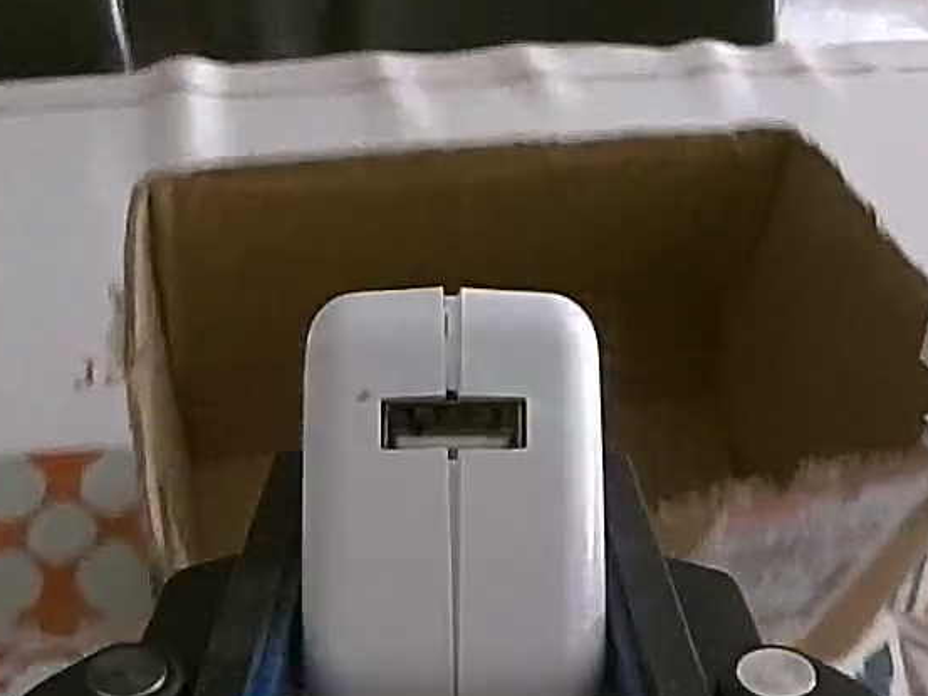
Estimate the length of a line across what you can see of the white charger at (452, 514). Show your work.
Actual size: about 2.8 cm
Edges: (302, 514), (604, 514)
Apparent size = 604 - 302 = 302 px
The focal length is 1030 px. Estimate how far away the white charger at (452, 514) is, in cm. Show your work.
Distance = focal length * actual size / apparent size = 1030 * 2.8 / 302 = 9.5 cm
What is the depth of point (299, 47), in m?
1.786
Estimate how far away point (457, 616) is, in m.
0.088
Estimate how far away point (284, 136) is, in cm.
60.0
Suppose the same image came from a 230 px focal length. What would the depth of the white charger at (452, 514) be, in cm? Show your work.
Distance = focal length * actual size / apparent size = 230 * 2.8 / 302 = 2.1 cm
